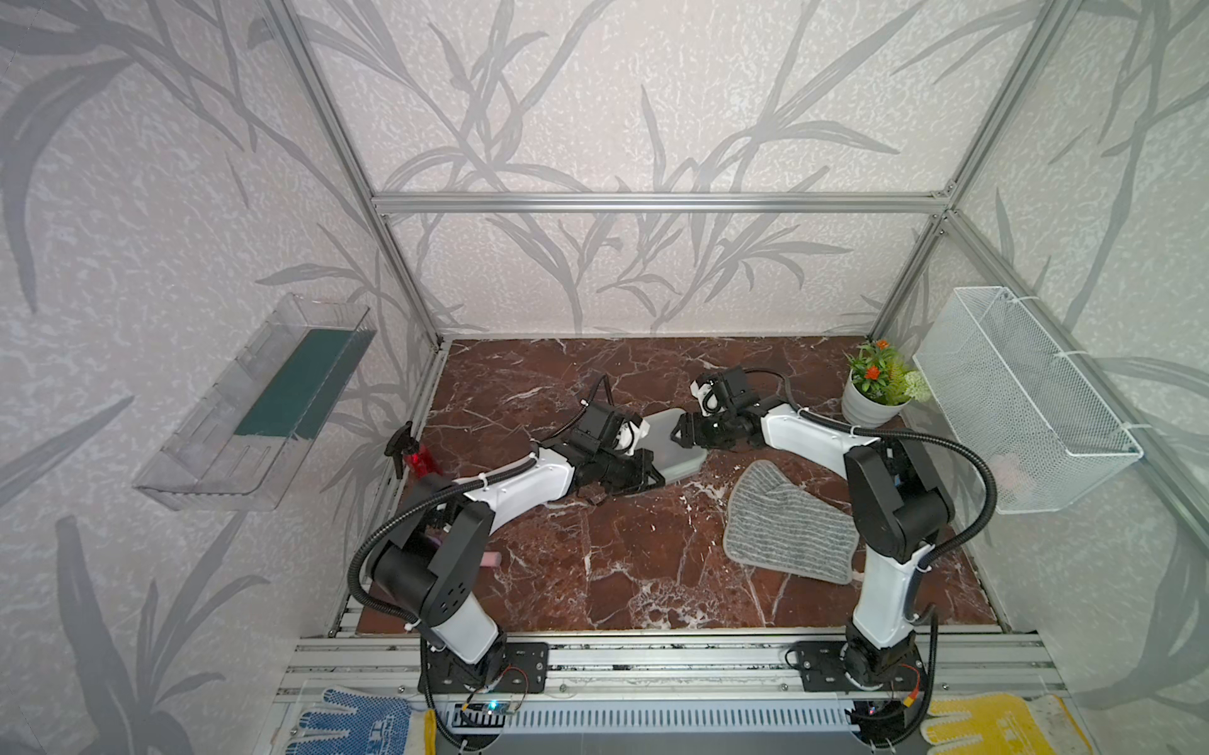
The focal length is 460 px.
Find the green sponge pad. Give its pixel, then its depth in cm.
(302, 395), 64.1 cm
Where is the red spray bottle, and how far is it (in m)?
(403, 448), 0.857 m
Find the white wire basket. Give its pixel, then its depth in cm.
(1044, 436), 62.4 cm
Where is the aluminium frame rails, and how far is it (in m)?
(347, 677), 0.750 m
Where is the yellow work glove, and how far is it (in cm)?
(999, 724), 69.8 cm
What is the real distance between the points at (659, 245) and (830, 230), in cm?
38.5
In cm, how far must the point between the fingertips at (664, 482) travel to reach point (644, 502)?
10.1
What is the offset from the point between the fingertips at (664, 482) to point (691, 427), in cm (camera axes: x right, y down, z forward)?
5.1, -10.3, 0.3
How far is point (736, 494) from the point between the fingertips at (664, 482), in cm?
17.7
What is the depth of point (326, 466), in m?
0.85
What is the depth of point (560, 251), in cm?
107.1
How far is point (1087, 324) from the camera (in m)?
0.70
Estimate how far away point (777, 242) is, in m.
1.06
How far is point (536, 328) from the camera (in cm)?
125.3
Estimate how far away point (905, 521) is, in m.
0.51
